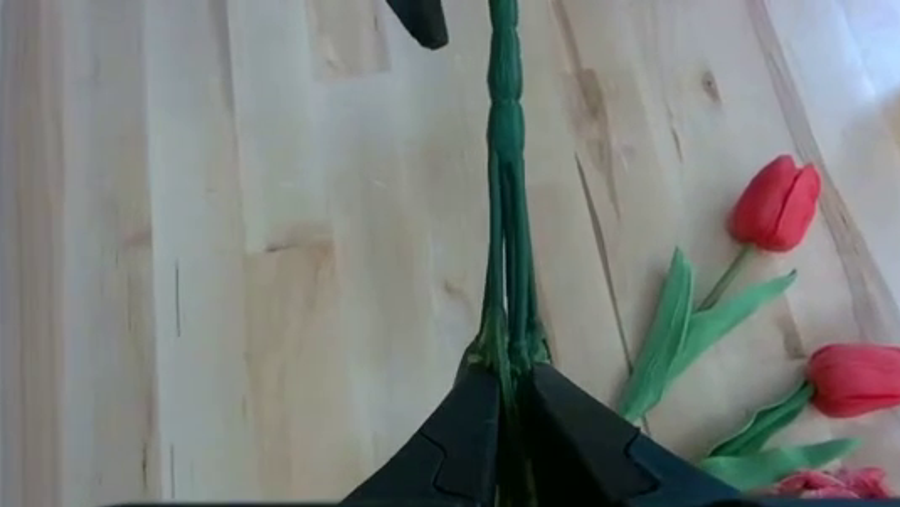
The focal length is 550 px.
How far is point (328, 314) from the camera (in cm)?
26.5
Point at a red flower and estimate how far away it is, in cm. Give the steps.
Pixel: (868, 378)
Edges: (871, 346), (871, 410)
Size in the image = 410 - 346 = 64 px
True size ≈ 2.8 cm
Distance = focal length × true size / size in the image = 550 × 2.8 / 64 = 24.1 cm
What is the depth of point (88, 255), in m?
0.270
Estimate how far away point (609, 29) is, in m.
0.309
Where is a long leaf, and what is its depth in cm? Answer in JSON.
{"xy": [749, 472], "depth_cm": 22.4}
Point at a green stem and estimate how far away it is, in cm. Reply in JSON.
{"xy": [742, 258], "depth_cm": 27.3}
